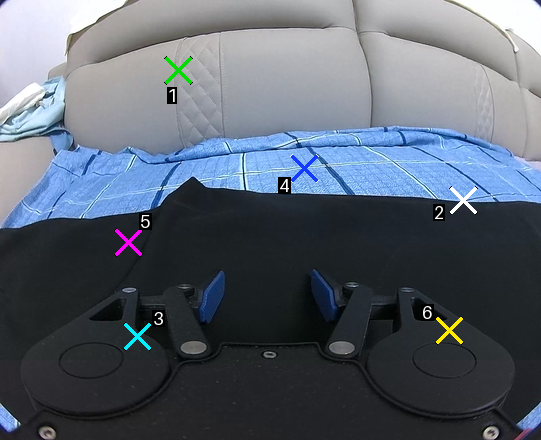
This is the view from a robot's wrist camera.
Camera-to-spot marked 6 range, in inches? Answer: 2.2 in
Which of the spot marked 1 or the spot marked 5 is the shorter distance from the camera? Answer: the spot marked 5
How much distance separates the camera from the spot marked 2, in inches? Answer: 9.2 in
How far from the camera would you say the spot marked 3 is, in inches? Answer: 2.3 in
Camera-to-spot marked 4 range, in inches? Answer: 11.9 in
